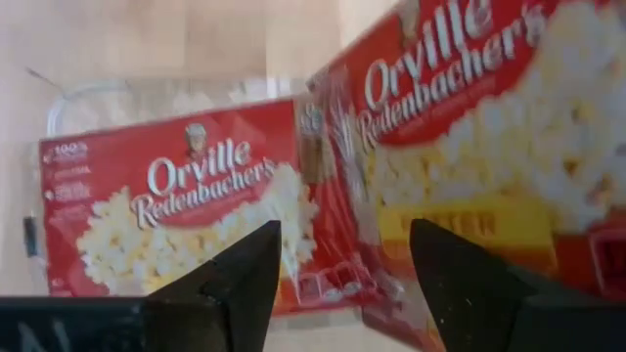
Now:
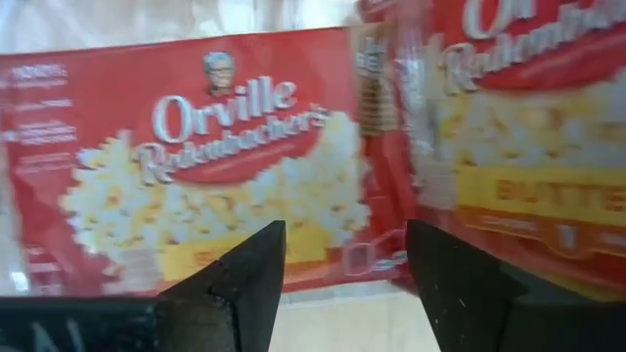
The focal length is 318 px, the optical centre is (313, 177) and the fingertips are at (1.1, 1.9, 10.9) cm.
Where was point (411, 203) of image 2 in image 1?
[353, 239]
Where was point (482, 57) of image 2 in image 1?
[376, 121]
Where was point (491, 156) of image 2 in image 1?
[394, 197]
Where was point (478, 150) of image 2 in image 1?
[386, 193]
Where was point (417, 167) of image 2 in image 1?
[354, 209]
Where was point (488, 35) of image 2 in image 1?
[377, 105]
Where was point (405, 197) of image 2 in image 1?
[348, 234]
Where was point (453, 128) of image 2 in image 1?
[369, 176]
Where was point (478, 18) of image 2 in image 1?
[372, 91]
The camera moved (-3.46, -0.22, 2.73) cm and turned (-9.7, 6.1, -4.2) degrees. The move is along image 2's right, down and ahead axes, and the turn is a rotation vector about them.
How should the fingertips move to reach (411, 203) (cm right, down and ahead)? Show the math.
In image 1: (353, 239)
Lens distortion: small
Corrected for the turn = (353, 239) rotated by (9.7, -6.1, 4.2) degrees = (316, 186)
Disparity in x = 316 − 411 = -95 px
Pixels from centre = 316 − 313 = 3 px
Depth = (focal length × move right − pixels from centre × move ahead) ÷ disparity = (318 × (-3.46) − 3 × 2.73) ÷ (-95) = (-1100.28 − 8.19) ÷ (-95) = -1108.47 ÷ (-95) = 11.7 cm
Right of the camera = (x − centre x) × depth ÷ focal length = (411 − 313) × 11.7 ÷ 318 = 3.6 cm
Down from the camera = (y − centre y) × depth ÷ focal length = (203 − 177) × 11.7 ÷ 318 = 1.0 cm
From the fingertips = (right, down, depth) − fingertips = (3.6, 1.0, 11.7) − (1.1, 1.9, 10.9) = (2.5, -0.9, 0.8) cm
Is that point where the fingertips would close? maybe
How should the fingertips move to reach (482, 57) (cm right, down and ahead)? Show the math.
In image 1: (376, 121)
Lens distortion: small
Corrected for the turn = (376, 121) rotated by (9.7, -6.1, 4.2) degrees = (349, 68)
Disparity in x = 349 − 482 = -133 px
Pixels from centre = 349 − 313 = 36 px
Depth = (focal length × move right − pixels from centre × move ahead) ÷ disparity = (318 × (-3.46) − 36 × 2.73) ÷ (-133) = (-1100.28 − 98.28) ÷ (-133) = -1198.56 ÷ (-133) = 9.0 cm
Right of the camera = (x − centre x) × depth ÷ focal length = (482 − 313) × 9.0 ÷ 318 = 4.8 cm
Down from the camera = (y − centre y) × depth ÷ focal length = (57 − 177) × 9.0 ÷ 318 = -3.4 cm
From the fingertips = (right, down, depth) − fingertips = (4.8, -3.4, 9.0) − (1.1, 1.9, 10.9) = (3.7, -5.3, -1.9) cm
Is that point where the fingertips would close? no
